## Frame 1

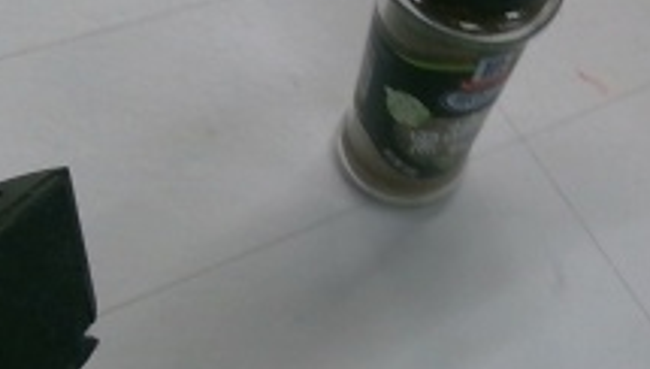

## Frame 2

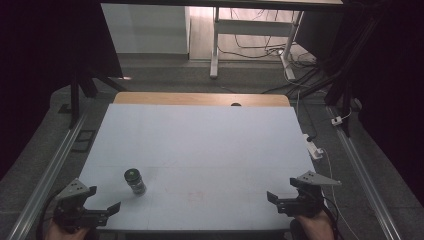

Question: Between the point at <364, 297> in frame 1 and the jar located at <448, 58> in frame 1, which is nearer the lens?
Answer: The jar located at <448, 58> in frame 1 is nearer the lens.

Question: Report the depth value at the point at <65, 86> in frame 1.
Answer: 0.21 m.

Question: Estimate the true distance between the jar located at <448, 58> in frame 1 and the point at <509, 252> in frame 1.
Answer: Around 0.07 m, point to point.

